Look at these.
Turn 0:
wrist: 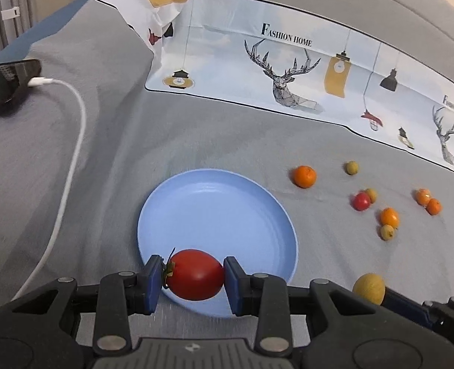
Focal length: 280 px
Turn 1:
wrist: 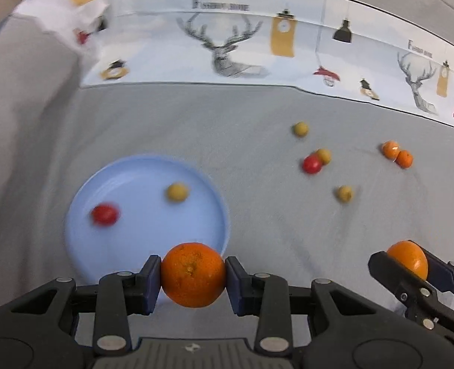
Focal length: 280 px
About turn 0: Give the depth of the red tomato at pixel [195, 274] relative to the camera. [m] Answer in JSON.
{"estimate_m": 0.128}
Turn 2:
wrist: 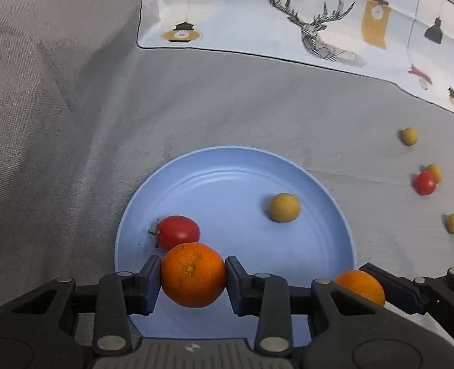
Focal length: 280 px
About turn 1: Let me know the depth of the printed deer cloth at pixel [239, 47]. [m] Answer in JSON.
{"estimate_m": 0.597}
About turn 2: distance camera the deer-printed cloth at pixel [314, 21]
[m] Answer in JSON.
{"estimate_m": 0.458}
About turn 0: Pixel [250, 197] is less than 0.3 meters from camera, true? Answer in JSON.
{"estimate": false}
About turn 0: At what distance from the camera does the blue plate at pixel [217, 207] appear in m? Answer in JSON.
{"estimate_m": 0.365}
